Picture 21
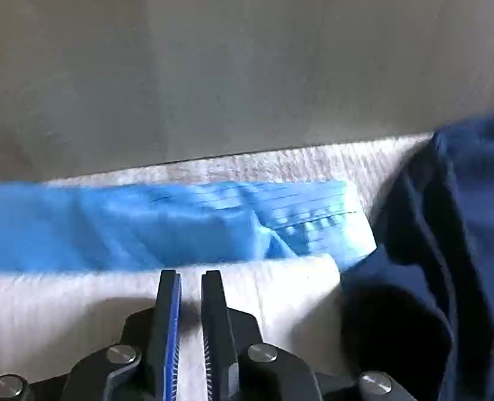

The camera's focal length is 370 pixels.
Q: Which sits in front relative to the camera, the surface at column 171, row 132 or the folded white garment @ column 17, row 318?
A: The folded white garment @ column 17, row 318
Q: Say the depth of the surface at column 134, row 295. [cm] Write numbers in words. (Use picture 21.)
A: Fifteen centimetres
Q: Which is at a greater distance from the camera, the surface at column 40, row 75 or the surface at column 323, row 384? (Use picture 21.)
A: The surface at column 40, row 75
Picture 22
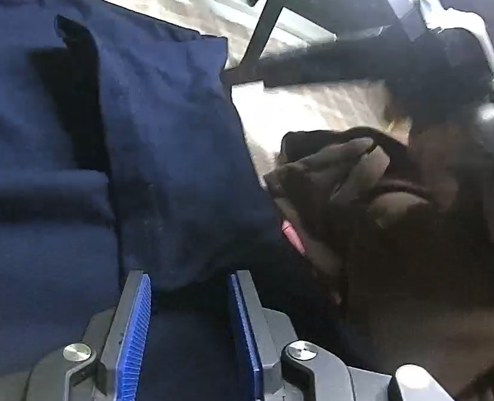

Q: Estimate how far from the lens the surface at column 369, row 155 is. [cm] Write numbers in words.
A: Twenty-six centimetres
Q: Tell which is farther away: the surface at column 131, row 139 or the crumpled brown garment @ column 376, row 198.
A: The crumpled brown garment @ column 376, row 198
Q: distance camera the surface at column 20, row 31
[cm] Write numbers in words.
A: Twenty-one centimetres
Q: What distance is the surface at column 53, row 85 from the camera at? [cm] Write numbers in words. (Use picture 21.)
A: Twenty centimetres
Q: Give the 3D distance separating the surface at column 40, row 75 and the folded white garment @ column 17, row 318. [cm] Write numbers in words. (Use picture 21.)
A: Fifteen centimetres
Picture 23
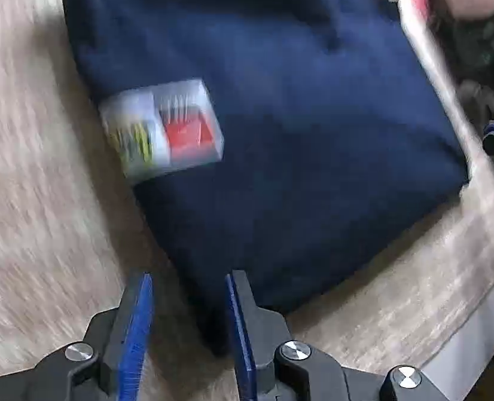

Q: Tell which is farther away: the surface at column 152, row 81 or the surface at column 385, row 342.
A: The surface at column 385, row 342
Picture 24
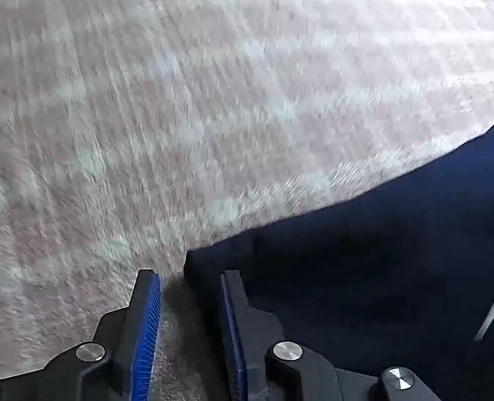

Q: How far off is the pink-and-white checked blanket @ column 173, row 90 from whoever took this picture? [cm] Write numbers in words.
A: Fifteen centimetres
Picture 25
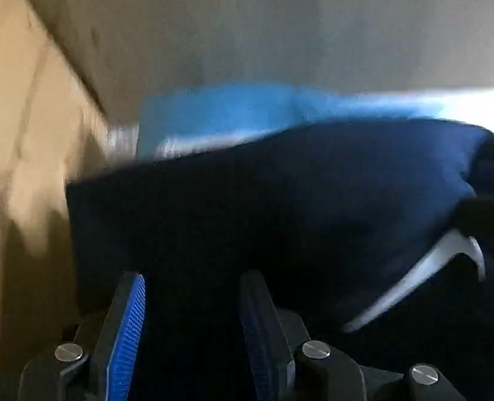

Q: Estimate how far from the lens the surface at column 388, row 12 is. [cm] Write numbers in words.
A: Seventeen centimetres
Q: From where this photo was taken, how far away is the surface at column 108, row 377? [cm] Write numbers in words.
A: Seven centimetres
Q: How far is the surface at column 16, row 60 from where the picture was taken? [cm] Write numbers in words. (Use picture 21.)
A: Eighteen centimetres
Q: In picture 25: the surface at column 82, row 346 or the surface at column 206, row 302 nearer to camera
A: The surface at column 82, row 346
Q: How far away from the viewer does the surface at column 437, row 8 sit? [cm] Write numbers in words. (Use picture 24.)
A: Twenty-two centimetres
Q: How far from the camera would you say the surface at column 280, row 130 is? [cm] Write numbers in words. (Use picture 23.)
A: Seventeen centimetres
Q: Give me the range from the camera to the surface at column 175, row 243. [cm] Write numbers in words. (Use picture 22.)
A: Nineteen centimetres
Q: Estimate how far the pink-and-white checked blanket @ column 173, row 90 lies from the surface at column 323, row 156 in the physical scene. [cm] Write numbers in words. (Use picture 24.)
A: Seven centimetres
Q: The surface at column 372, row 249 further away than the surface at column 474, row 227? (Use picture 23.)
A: No
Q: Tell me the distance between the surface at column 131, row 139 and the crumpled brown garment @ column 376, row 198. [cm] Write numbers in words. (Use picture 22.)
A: Sixteen centimetres
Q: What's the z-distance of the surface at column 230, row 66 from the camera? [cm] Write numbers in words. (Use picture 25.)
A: Nineteen centimetres
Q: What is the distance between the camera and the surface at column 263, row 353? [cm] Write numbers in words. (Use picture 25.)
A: Eight centimetres
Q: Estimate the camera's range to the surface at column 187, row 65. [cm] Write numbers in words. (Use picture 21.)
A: Twenty-two centimetres
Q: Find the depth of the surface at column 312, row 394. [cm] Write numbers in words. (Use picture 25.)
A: Seven centimetres
